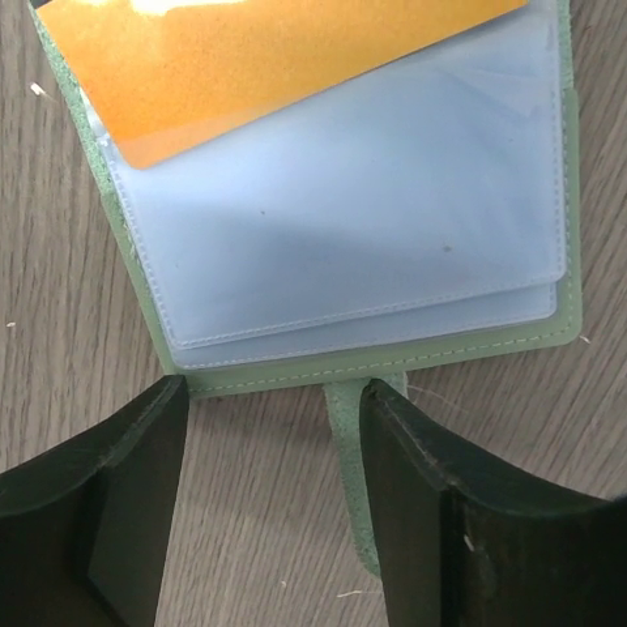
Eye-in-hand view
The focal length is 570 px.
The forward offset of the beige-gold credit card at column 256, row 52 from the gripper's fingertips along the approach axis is 25 millimeters.
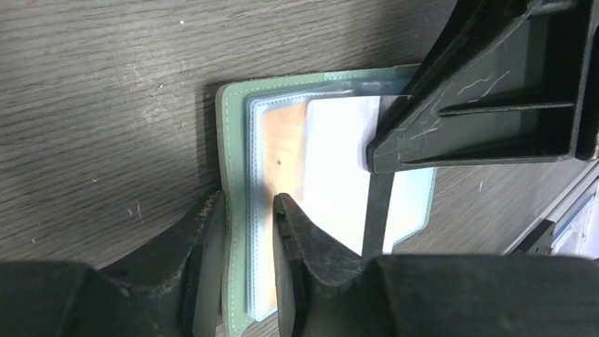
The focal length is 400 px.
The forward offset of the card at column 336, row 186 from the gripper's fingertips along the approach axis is 21 millimeters.
